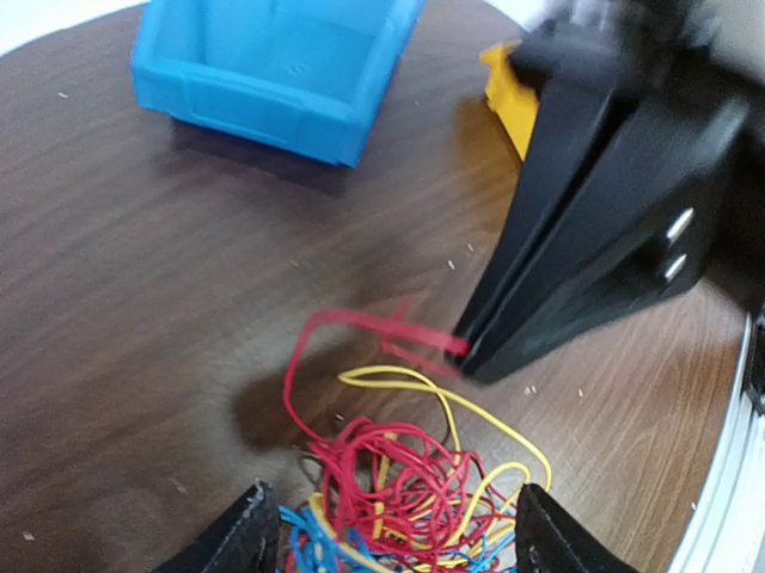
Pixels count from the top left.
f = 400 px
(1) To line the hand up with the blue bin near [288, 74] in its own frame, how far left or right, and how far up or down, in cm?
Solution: Left: 8.8cm and up: 13.5cm
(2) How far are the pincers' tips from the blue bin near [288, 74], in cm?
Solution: About 31.4cm
